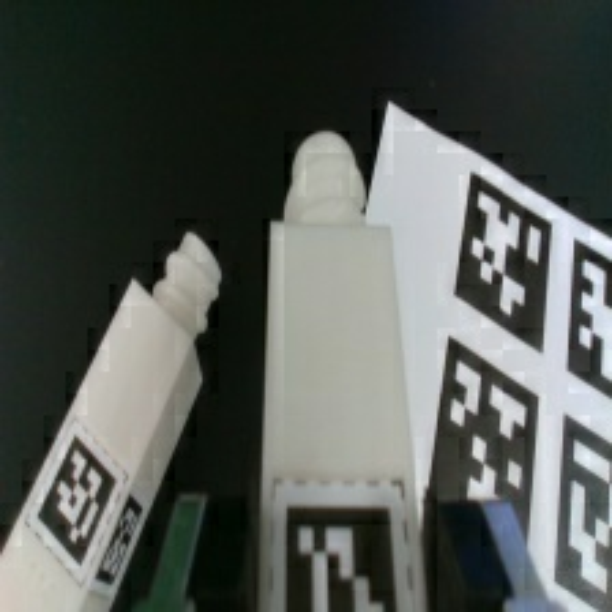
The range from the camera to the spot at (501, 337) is 22.2 cm.
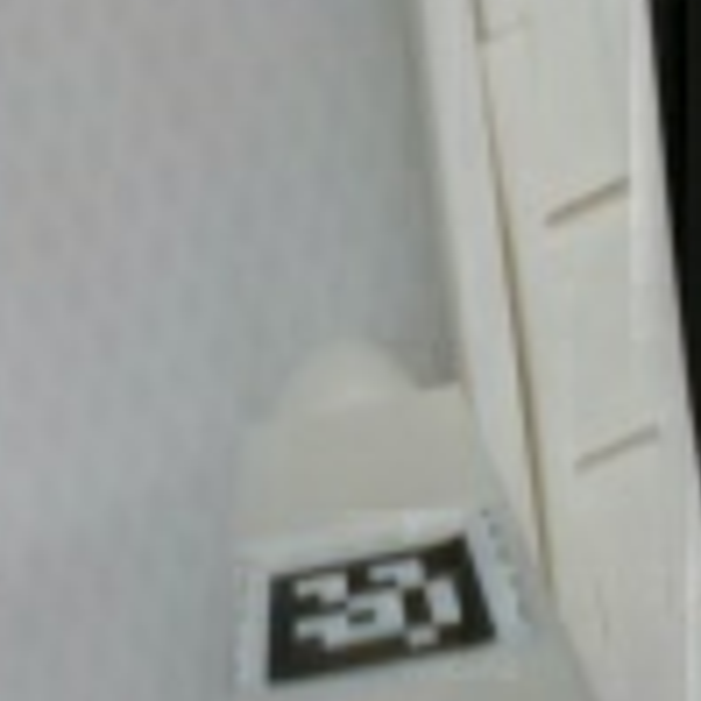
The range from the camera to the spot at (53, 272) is 17.5 cm.
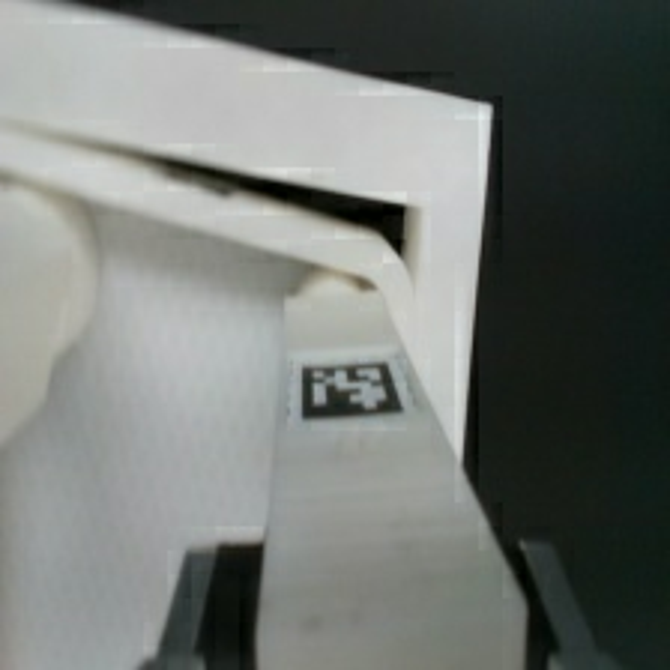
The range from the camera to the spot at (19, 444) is 18.0 cm.
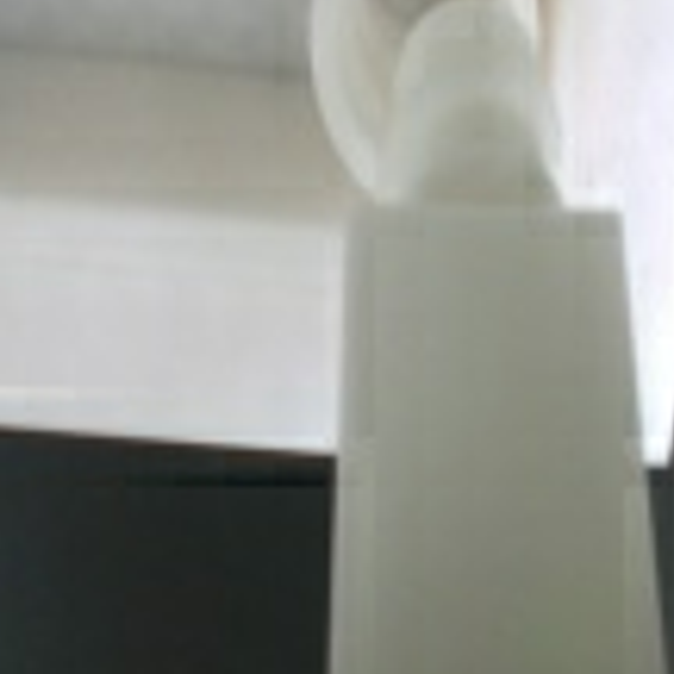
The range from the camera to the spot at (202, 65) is 17.7 cm.
